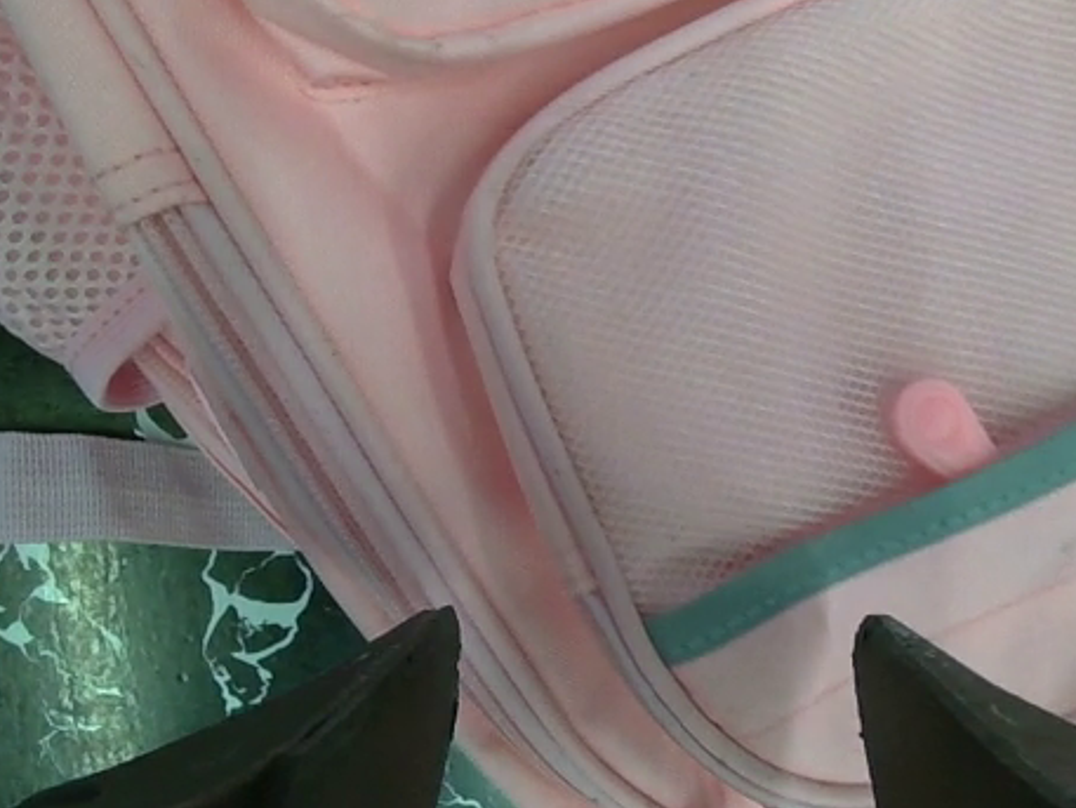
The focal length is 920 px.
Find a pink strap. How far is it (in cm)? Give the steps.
Location: (71, 495)
Opposite edges: (100, 436), (100, 538)
Size in pixels = 538 - 436 = 102 px
Real size ≈ 2.5 cm
Depth = focal length * real size / size in pixels = 920 * 2.5 / 102 = 22.5 cm
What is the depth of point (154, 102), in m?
0.134
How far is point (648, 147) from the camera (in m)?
0.148
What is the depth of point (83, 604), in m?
0.225
